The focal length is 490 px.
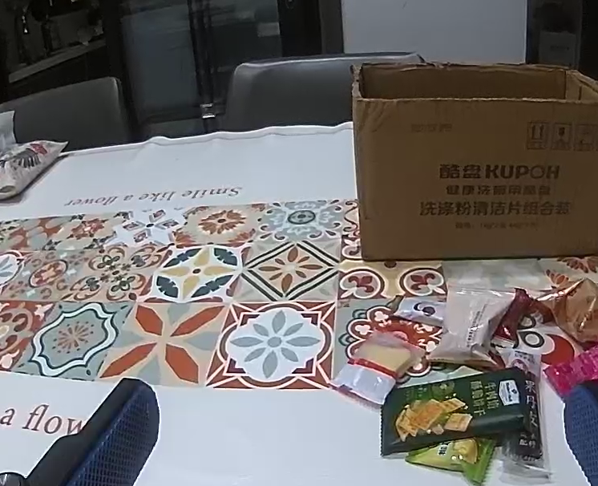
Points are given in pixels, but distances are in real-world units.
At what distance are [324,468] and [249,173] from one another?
46.0cm

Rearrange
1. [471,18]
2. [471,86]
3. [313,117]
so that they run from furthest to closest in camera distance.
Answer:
[471,18] > [313,117] > [471,86]

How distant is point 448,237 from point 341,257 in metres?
0.101

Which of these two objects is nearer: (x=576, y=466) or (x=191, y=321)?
(x=576, y=466)

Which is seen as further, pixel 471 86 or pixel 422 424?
pixel 471 86

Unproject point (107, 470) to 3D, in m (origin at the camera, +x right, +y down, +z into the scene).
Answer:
(-0.039, 0.044, 0.084)

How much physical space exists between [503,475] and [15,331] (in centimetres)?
41.9

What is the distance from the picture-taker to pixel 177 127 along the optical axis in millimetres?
1780

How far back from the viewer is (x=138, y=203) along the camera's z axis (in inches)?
24.41

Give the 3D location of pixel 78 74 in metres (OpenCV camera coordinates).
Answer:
(-1.260, -0.928, 2.470)

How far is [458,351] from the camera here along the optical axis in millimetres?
304

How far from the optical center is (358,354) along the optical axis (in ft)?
1.078

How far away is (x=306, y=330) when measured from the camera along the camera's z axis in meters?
0.369

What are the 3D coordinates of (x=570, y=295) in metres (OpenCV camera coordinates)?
(0.192, 0.038, 0.312)

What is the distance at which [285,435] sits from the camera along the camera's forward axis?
0.286 m

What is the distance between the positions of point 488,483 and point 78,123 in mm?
993

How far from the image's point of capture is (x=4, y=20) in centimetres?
233.8

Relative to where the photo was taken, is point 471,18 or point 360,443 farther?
point 471,18

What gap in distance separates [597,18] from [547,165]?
11.009 ft

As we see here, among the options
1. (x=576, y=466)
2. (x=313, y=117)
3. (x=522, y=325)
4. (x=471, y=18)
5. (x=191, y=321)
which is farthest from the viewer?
(x=471, y=18)

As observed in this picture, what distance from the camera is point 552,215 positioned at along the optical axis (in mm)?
383

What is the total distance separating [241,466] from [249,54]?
1.550 metres

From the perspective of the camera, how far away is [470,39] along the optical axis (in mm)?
1385
